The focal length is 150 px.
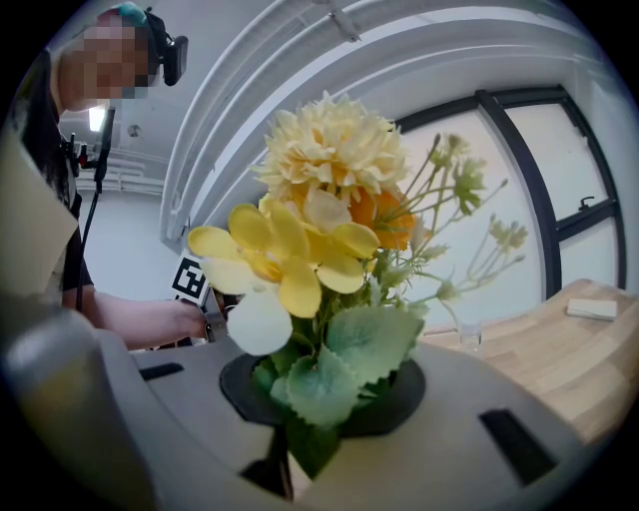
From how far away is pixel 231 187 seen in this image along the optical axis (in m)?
1.250

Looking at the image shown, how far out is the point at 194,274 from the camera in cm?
18.8

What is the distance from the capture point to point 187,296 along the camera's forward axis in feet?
0.581

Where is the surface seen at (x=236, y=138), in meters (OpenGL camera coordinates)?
(-0.601, 0.794, -0.829)

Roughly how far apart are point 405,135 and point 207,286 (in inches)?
46.01

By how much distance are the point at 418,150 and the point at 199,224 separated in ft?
8.454

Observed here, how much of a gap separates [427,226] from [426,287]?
0.342 meters

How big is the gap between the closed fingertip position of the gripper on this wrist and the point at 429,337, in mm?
552

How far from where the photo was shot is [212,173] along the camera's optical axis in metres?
1.056

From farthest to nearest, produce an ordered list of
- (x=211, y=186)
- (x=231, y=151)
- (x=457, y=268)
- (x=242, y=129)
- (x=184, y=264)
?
(x=211, y=186) → (x=231, y=151) → (x=242, y=129) → (x=457, y=268) → (x=184, y=264)

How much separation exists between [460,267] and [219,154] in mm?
1700

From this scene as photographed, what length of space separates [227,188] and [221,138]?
63.1cm

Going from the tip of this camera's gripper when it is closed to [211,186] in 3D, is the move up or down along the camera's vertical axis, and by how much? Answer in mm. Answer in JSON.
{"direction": "up", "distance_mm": 684}

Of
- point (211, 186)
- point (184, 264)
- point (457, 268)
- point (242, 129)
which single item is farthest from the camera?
point (211, 186)

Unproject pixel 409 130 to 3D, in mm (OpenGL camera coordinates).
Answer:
(542, 744, -700)

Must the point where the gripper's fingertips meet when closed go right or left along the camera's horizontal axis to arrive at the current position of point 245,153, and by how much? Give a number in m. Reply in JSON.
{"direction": "left", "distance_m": 0.586}

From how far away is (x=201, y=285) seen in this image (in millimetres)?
190

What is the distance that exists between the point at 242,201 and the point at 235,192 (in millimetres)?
138

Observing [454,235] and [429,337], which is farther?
[454,235]

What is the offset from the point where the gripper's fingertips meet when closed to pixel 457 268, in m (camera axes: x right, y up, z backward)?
(0.730, -0.042, -0.532)

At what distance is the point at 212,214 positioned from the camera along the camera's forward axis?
1539 millimetres

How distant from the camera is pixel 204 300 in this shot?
18.7 cm

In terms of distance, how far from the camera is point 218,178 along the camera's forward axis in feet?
3.746

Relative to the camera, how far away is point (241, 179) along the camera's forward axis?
1079mm

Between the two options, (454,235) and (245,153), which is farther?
(245,153)

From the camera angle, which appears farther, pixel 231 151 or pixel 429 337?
pixel 231 151

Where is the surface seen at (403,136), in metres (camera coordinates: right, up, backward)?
(0.510, 0.714, -0.733)
